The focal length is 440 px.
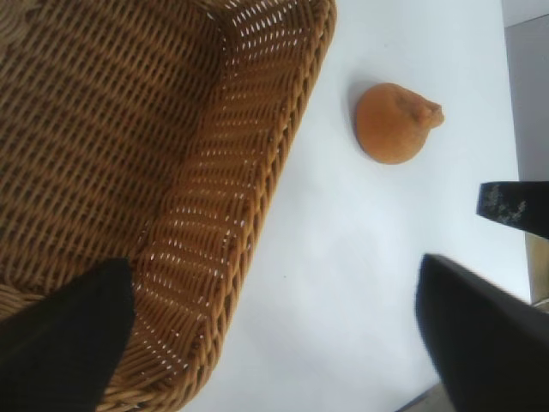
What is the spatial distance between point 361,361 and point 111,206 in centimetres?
28.8

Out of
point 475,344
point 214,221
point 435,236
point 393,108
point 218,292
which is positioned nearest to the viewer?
point 475,344

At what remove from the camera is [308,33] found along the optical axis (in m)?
0.28

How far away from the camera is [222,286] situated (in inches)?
9.23

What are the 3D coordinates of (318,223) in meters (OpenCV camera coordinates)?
(0.035, 0.027, 0.404)

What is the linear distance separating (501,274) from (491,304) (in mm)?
569

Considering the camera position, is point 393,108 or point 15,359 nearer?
point 15,359

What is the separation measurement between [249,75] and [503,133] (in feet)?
1.44

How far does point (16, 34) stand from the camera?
247 millimetres

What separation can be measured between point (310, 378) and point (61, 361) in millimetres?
345

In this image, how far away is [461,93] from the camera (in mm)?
542

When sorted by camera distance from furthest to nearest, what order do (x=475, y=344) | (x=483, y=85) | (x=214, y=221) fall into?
(x=483, y=85), (x=214, y=221), (x=475, y=344)

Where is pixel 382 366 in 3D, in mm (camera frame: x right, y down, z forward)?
(104, 175, 452)

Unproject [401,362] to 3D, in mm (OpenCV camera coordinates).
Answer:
(127, 177, 469)

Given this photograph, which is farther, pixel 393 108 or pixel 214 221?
pixel 393 108

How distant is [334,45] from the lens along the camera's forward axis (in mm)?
412

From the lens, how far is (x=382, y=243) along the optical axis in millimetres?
455

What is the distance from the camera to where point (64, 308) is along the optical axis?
3.53 inches

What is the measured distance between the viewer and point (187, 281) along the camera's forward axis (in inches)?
10.04

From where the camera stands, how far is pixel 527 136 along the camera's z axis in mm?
637

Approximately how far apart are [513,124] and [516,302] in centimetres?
60.5

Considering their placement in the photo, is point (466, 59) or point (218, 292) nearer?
point (218, 292)

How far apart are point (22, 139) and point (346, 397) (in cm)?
34.9
